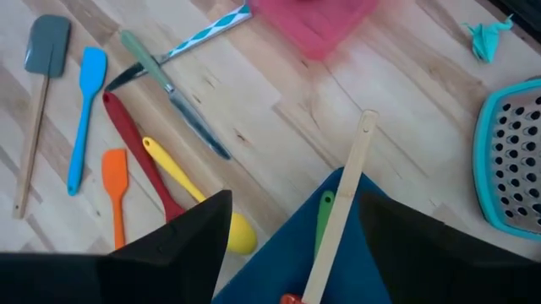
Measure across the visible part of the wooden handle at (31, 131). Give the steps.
Physical size ≈ 20.8 cm
Endpoints: (16, 218), (41, 80)
Apparent size = √((41 - 16)² + (218 - 80)²) = 140 px
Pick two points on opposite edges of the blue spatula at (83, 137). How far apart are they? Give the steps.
Physical size ≈ 20.4 cm
Endpoints: (75, 193), (96, 48)
Apparent size = √((96 - 75)² + (193 - 48)²) = 147 px
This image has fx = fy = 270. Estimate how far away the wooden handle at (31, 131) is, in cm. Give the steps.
Depth = focal length × physical size / apparent size = 270 × 20.8 / 140 = 40.1 cm
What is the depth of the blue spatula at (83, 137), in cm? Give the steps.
Depth = focal length × physical size / apparent size = 270 × 20.4 / 147 = 37.5 cm
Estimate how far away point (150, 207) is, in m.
0.365
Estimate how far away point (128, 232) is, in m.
0.371
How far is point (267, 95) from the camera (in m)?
0.337
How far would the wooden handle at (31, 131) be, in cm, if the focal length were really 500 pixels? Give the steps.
Depth = focal length × physical size / apparent size = 500 × 20.8 / 140 = 74.3 cm
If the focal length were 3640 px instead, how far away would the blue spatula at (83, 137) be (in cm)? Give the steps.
Depth = focal length × physical size / apparent size = 3640 × 20.4 / 147 = 505.1 cm
